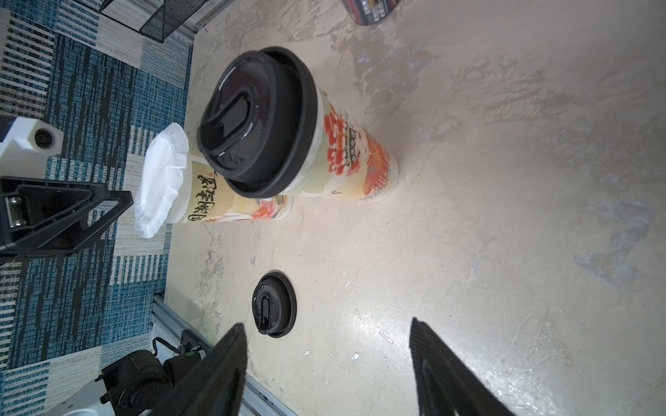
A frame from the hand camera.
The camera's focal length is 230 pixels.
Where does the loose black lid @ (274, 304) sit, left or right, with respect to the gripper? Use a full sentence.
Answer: Horizontally, the loose black lid @ (274, 304) is offset from the gripper to the left.
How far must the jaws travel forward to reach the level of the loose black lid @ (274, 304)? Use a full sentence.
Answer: The forward offset of the loose black lid @ (274, 304) from the gripper's fingertips along the gripper's axis is 18.7 cm.
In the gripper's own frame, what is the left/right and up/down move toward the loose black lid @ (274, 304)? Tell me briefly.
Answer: Go 8.2 cm left and 18.8 cm down.
